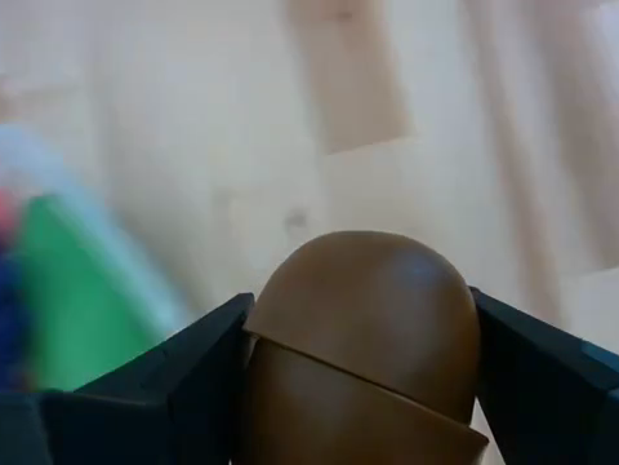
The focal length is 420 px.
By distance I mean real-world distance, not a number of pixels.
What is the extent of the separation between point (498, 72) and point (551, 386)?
0.154 metres

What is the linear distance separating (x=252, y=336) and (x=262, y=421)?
18 mm

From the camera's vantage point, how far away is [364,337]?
73 millimetres

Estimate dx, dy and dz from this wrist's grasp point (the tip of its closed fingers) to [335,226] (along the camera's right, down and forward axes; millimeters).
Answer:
(0, -23, 71)

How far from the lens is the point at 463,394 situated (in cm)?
7.9

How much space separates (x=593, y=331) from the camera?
0.170 m

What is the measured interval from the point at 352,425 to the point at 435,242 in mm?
120

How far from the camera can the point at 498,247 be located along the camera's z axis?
175 millimetres

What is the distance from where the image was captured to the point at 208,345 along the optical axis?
0.243 ft

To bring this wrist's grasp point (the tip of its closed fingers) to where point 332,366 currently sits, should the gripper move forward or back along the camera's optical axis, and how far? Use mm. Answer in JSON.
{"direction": "back", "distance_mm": 36}

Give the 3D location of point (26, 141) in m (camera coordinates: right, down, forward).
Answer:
(-0.130, -0.042, 0.192)

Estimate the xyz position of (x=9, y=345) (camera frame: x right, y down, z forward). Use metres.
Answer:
(-0.092, 0.035, 0.127)

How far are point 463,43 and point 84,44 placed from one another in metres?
0.172

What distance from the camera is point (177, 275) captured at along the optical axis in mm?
183

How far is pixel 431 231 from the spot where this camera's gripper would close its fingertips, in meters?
0.082

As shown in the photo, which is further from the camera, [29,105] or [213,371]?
[29,105]

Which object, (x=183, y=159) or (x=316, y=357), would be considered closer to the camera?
(x=316, y=357)

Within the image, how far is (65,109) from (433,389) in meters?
0.197

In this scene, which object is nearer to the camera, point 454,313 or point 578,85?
point 454,313

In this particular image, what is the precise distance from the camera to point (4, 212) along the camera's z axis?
14.9 cm

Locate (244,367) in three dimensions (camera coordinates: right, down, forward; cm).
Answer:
(-1.4, 2.8, 8.8)

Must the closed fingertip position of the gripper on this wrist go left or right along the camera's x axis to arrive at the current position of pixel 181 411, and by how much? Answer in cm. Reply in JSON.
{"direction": "left", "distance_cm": 3.0}

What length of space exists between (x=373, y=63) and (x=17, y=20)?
16.7 cm

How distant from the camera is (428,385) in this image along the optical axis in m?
0.074

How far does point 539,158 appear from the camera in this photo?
0.579 feet
